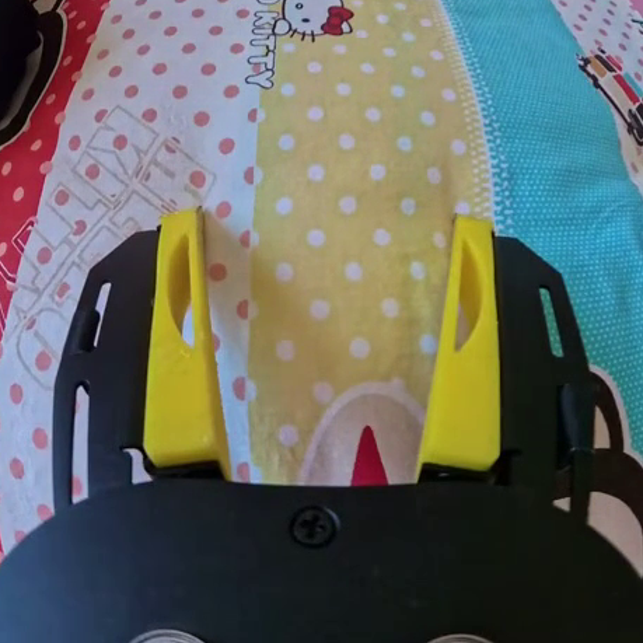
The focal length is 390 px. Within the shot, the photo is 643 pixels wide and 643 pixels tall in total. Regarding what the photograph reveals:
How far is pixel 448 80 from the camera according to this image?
205 mm

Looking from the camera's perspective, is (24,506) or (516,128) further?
(516,128)

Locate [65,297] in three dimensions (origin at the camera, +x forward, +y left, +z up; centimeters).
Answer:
(17.2, 12.5, 0.6)

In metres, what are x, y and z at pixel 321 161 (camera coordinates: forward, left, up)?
(0.190, 0.000, 0.080)

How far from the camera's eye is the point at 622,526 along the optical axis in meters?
0.15

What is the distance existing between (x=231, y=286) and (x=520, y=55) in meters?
0.25

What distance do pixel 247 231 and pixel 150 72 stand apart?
12.9 cm

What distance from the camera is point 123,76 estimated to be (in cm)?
19.6

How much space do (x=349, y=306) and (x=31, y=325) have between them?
156 mm

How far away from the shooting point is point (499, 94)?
0.21 m

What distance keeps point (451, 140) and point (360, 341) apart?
0.403 feet

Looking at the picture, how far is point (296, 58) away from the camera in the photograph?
0.20m

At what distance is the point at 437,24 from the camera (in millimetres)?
216

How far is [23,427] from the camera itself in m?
0.16

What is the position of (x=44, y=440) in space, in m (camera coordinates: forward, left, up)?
(0.157, 0.125, -0.062)

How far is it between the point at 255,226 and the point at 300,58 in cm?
11.5

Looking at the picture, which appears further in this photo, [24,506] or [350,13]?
[350,13]

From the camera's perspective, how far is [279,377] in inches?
6.64

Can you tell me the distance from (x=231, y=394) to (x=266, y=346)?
25mm

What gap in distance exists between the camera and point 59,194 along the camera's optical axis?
18.3 centimetres
